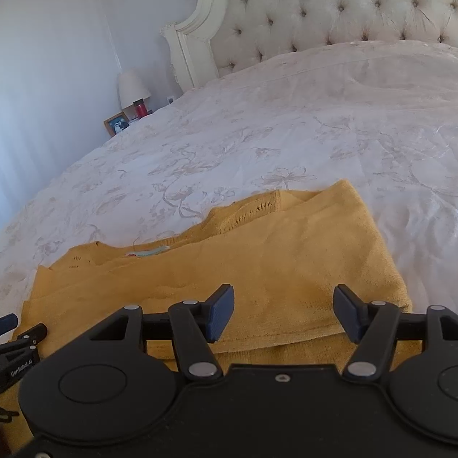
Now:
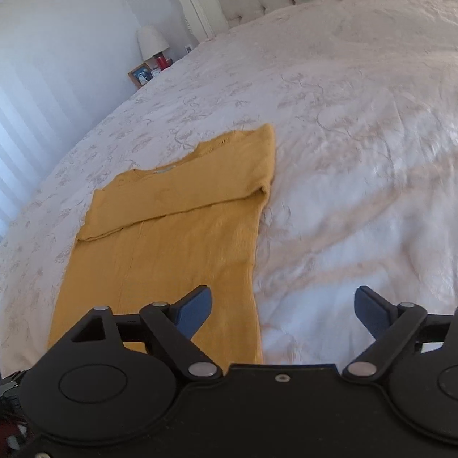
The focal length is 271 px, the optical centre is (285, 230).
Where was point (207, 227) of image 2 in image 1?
hidden
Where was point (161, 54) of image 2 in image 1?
[142, 102]
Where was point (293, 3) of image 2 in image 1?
[295, 49]
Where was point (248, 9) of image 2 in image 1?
[243, 56]
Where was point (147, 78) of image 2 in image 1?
[123, 127]
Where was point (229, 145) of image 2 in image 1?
[277, 214]
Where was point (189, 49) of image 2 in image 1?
[171, 100]
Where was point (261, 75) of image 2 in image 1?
[281, 119]
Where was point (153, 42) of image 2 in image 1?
[133, 90]
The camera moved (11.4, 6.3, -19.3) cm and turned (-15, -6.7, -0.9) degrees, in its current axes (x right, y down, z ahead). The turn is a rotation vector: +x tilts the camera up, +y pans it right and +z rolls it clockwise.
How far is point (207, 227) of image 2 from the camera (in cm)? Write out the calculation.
Same point in image 1: hidden, so can't triangulate
Depth by eye: about 31.9 cm
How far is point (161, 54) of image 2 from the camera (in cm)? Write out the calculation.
Same point in image 1: (142, 102)
Lens distortion: too large to triangulate
Depth by eye: about 124.0 cm
